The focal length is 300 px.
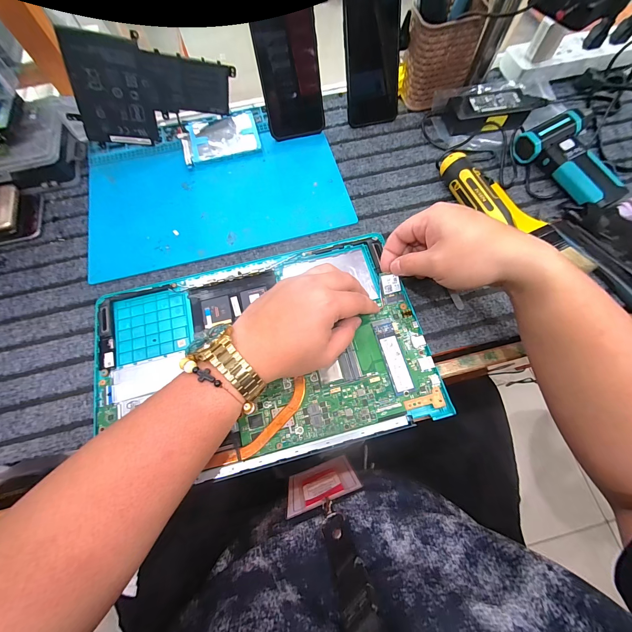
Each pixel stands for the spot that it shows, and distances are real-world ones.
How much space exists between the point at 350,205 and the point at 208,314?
0.767ft

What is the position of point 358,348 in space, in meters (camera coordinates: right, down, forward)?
(0.047, 0.036, 0.330)

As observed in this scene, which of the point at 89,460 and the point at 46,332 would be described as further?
the point at 46,332

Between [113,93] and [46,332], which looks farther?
[113,93]

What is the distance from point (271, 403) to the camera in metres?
0.313

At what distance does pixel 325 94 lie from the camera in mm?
491

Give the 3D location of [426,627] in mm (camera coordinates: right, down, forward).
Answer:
(77, 218, 209)

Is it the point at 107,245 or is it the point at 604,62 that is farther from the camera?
the point at 604,62

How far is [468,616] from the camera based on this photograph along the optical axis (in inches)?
8.23

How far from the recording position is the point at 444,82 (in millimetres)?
441

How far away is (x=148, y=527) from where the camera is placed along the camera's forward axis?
0.697 feet

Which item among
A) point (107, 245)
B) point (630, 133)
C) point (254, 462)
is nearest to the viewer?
point (254, 462)

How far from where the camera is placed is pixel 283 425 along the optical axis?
0.991 feet

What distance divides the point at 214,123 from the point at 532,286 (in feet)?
1.568

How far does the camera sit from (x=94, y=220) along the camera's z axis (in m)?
0.406

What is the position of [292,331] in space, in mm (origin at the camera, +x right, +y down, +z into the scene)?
(-20, 13, 258)

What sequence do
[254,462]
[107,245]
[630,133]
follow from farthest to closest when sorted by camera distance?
[630,133] → [107,245] → [254,462]

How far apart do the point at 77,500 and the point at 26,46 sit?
539 mm

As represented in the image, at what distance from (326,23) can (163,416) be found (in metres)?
0.601

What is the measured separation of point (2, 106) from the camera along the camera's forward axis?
0.380 m

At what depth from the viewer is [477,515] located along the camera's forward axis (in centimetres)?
42.1

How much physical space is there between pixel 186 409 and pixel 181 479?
0.050 metres

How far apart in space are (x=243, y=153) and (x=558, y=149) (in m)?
0.430
